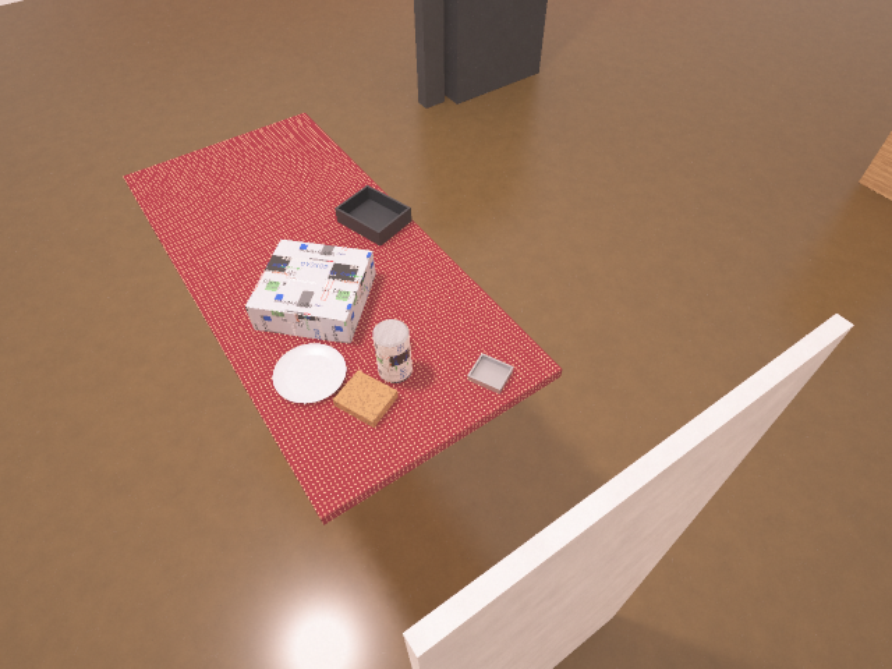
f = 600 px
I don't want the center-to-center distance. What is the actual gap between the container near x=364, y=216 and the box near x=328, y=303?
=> 91 millimetres
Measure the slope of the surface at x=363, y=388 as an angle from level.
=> 0°
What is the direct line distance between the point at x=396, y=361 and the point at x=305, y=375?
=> 197 millimetres
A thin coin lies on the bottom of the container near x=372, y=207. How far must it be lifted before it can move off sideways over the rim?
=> 36 millimetres
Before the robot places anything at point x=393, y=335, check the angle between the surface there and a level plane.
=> 1°
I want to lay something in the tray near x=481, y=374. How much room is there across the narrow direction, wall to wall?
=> 55 millimetres
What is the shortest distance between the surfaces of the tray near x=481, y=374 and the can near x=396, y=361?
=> 109 millimetres
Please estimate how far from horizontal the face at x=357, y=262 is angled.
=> 1°
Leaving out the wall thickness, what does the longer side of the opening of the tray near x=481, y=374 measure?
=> 63 millimetres
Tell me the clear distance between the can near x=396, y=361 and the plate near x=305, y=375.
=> 62 millimetres
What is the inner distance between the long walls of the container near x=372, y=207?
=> 103 millimetres
